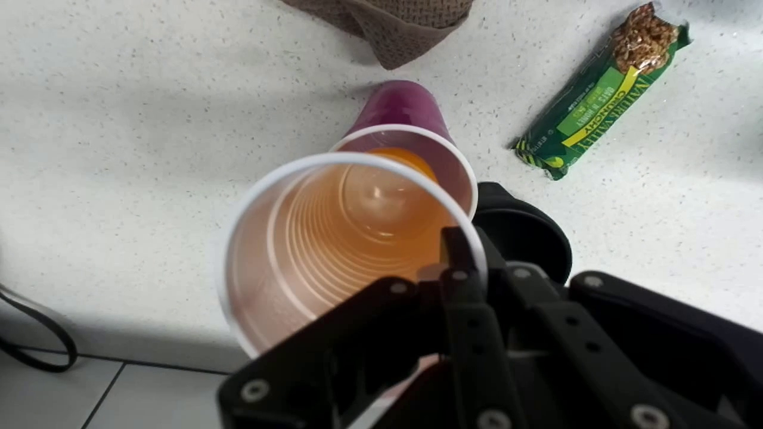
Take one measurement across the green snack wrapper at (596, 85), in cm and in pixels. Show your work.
Physical span: about 4.1 cm
Edges: (581, 71), (625, 110)
Span in the image = sqrt((625 - 581)^2 + (110 - 71)^2) = 59 px
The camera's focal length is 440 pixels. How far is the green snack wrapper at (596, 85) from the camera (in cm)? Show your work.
Distance from the camera = focal length * physical span / span in the image = 440 * 4.1 / 59 = 30.6 cm
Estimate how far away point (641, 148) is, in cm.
34.6
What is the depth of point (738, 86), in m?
0.312
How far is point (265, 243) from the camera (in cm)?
18.0
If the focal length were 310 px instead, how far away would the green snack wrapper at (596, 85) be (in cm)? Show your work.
Distance from the camera = focal length * physical span / span in the image = 310 * 4.1 / 59 = 21.5 cm
